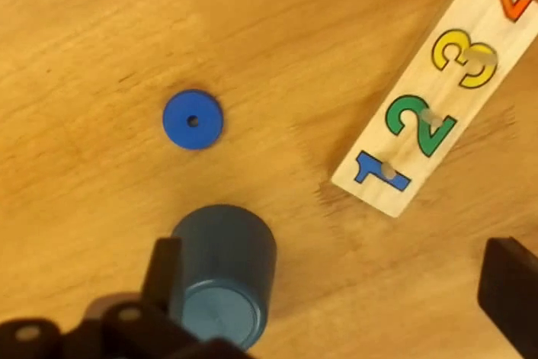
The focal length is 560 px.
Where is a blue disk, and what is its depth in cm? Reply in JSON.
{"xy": [180, 120], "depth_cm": 35.3}
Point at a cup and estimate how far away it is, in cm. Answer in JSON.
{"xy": [231, 263], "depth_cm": 33.4}
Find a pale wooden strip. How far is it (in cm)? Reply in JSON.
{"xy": [456, 99], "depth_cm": 34.7}
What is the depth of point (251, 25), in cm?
33.4
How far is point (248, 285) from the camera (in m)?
0.327
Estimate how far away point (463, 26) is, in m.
0.330
